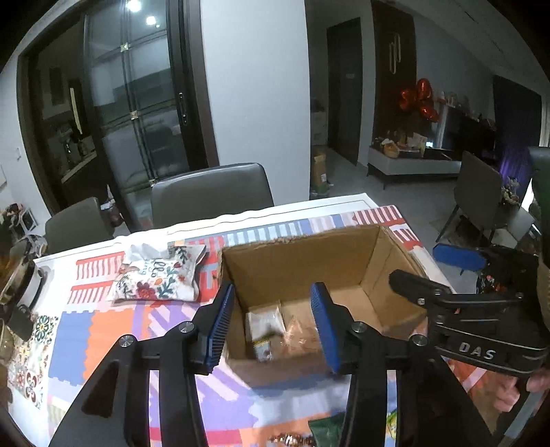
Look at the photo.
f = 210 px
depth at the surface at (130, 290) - 34 centimeters.
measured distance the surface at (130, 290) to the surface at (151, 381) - 19 centimeters.
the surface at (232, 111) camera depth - 106 centimeters.
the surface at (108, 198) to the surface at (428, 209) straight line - 356 centimeters.
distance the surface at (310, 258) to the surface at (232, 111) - 111 centimeters.
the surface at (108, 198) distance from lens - 188 centimeters.
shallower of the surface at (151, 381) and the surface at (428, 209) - The surface at (151, 381).
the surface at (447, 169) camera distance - 210 centimeters.
